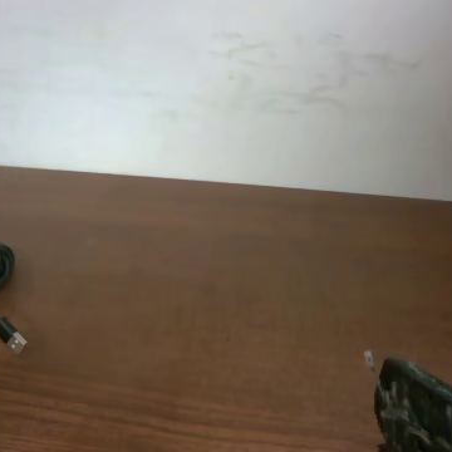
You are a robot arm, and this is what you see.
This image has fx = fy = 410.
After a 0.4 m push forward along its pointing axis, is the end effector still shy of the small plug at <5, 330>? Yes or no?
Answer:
no
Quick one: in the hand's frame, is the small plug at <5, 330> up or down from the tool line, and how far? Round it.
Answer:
down: 0.14 m
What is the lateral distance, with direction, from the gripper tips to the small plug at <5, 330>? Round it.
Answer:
left: 0.15 m
